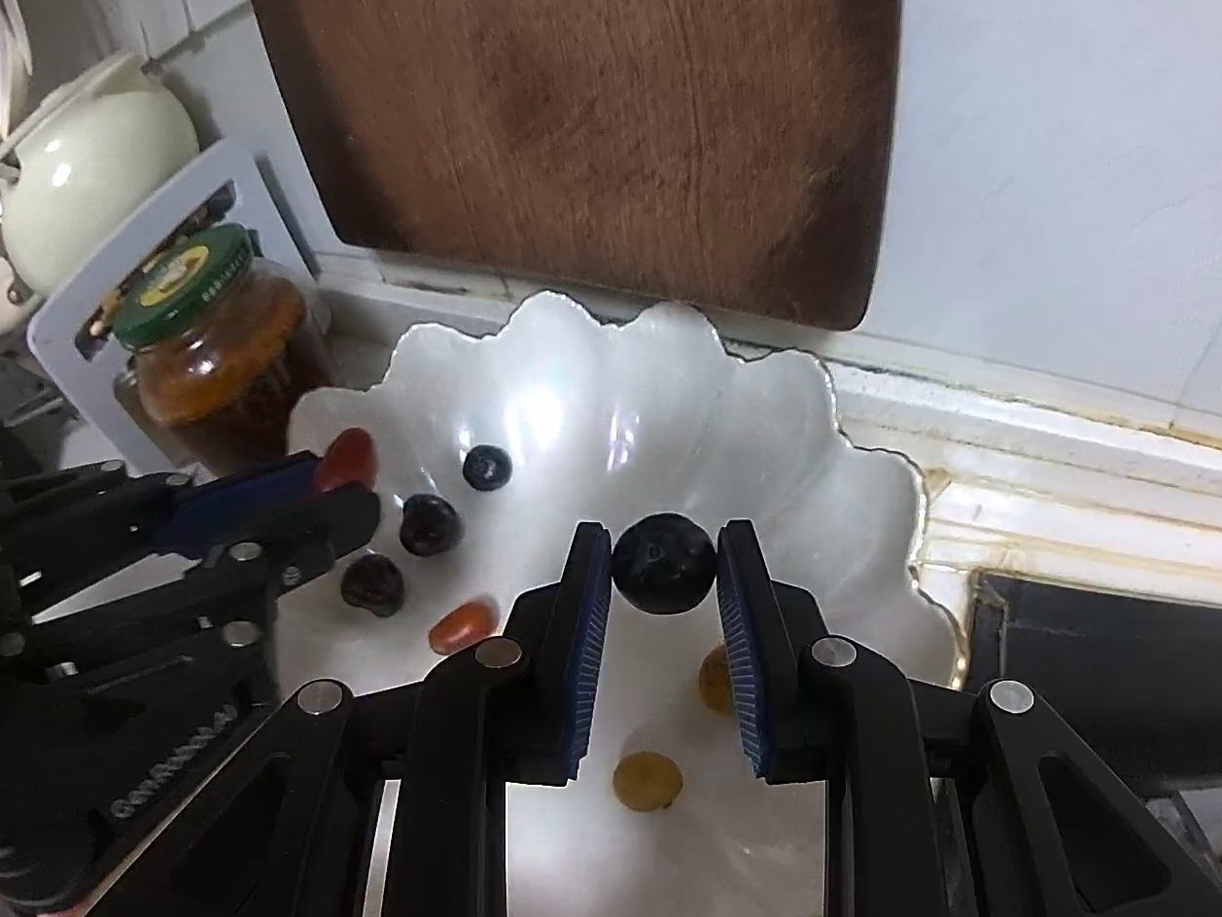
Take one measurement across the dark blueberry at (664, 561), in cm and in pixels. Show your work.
Physical span ≈ 2.2 cm
Opposite edges: (664, 512), (664, 615)
Apparent span = 615 − 512 = 103 px
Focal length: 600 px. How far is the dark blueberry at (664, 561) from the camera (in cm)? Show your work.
Depth = focal length × physical span ÷ apparent span = 600 × 2.2 ÷ 103 = 12.8 cm
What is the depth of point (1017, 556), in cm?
22.2
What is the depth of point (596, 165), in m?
0.193
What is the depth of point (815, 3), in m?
0.127
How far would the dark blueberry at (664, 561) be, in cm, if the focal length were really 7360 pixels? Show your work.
Depth = focal length × physical span ÷ apparent span = 7360 × 2.2 ÷ 103 = 157.2 cm
